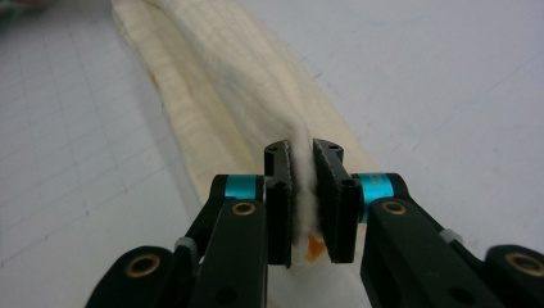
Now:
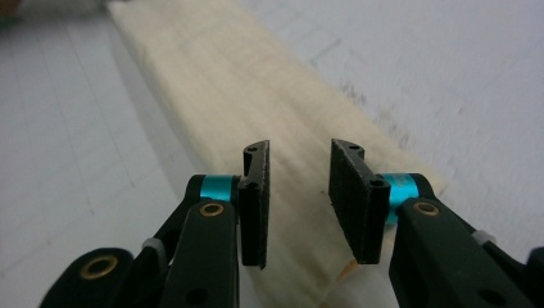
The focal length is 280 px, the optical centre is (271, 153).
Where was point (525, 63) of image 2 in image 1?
[472, 110]
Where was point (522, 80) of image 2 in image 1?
[468, 125]
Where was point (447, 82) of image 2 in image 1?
[407, 121]
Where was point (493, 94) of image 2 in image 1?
[443, 135]
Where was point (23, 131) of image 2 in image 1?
[26, 132]
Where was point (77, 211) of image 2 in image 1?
[74, 211]
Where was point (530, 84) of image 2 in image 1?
[473, 129]
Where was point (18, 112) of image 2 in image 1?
[22, 113]
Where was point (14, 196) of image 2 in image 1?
[16, 194]
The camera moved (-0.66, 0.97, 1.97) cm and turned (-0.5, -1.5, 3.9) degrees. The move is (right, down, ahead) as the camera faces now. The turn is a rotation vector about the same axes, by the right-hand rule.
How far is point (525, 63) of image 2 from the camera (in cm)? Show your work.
Match in image 1: (472, 110)
Lens distortion: small
With the camera's turn undone = (472, 110) rotated by (0.5, 1.5, -3.9) degrees = (480, 93)
Parallax in x = 480 - 525 = -45 px
Pixels from centre = 480 - 271 = 209 px
Depth = (focal length * move right - pixels from centre * move ahead) / parallax = (280 * (-0.66) - 209 * 1.97) / (-45) = (-184.8 - 411.73) / (-45) = -596.53 / (-45) = 13.3 cm
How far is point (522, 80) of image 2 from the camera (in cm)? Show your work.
Match in image 1: (468, 125)
Lens distortion: small
With the camera's turn undone = (468, 125) rotated by (0.5, 1.5, -3.9) degrees = (477, 108)
Parallax in x = 477 - 522 = -45 px
Pixels from centre = 477 - 271 = 206 px
Depth = (focal length * move right - pixels from centre * move ahead) / parallax = (280 * (-0.66) - 206 * 1.97) / (-45) = (-184.8 - 405.82) / (-45) = -590.62 / (-45) = 13.1 cm
